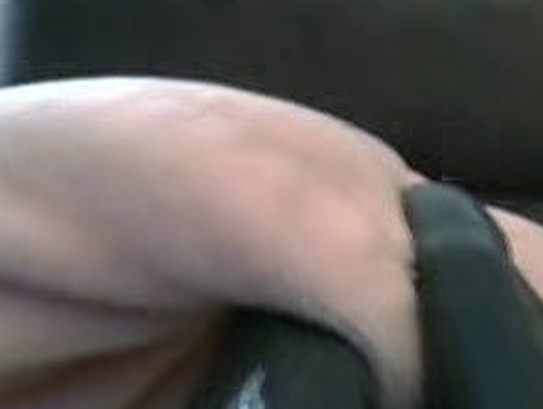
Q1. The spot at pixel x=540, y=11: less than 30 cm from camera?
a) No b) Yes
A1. a)

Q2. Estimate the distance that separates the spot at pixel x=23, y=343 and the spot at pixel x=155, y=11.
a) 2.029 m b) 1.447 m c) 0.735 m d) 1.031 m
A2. c)

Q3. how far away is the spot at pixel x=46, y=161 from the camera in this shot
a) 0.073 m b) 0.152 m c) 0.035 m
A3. a)

